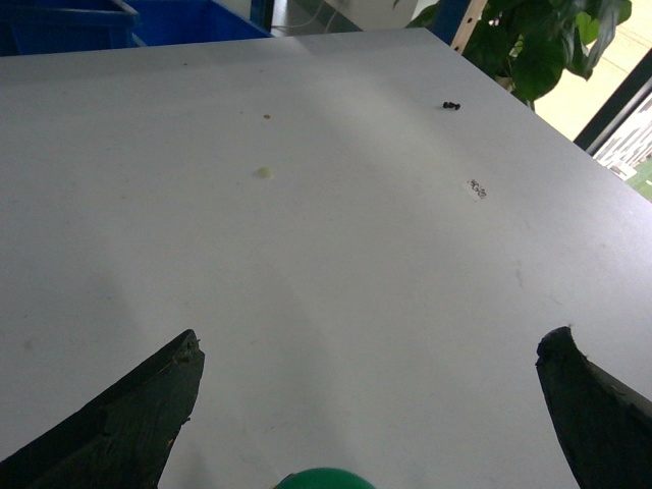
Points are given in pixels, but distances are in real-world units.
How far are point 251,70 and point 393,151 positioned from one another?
136 millimetres

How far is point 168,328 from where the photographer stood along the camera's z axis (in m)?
0.183

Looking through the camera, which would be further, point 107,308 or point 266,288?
point 266,288

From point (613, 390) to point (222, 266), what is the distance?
17.4 centimetres

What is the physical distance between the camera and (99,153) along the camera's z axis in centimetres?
23.8

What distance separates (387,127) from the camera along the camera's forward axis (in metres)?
0.332

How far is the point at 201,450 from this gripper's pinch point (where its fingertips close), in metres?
0.098

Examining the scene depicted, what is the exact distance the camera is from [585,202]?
1.098 feet

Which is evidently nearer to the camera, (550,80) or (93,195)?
(93,195)

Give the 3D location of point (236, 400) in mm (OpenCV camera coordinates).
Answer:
(-40, 64, 171)

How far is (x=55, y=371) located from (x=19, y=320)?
0.029 metres

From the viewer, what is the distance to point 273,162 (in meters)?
0.270

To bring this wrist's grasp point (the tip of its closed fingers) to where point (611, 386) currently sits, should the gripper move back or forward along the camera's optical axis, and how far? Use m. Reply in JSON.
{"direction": "back", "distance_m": 0.023}

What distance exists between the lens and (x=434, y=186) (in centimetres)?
29.8

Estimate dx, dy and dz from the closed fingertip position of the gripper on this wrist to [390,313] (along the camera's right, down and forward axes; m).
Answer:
(0.023, 0.012, 0.117)

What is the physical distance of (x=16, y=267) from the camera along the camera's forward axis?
0.183 metres

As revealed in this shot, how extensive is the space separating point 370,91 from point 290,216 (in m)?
0.180

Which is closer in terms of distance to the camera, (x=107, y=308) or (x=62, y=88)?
(x=107, y=308)

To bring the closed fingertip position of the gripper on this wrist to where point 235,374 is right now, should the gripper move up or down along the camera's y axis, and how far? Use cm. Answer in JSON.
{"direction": "down", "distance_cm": 3.2}

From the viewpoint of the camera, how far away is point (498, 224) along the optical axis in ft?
0.946

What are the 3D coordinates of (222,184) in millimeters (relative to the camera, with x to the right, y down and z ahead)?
(-66, -39, 246)

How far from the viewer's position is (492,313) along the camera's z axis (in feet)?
0.774

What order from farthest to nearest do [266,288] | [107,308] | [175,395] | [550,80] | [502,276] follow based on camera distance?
[550,80] > [502,276] > [266,288] > [107,308] > [175,395]

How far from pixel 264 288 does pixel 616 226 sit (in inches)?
11.43

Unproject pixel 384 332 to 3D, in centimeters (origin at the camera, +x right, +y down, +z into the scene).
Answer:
(2.7, 4.3, 21.0)

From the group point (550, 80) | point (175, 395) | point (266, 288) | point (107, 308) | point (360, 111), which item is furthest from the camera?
point (550, 80)

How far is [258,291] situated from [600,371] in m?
0.154
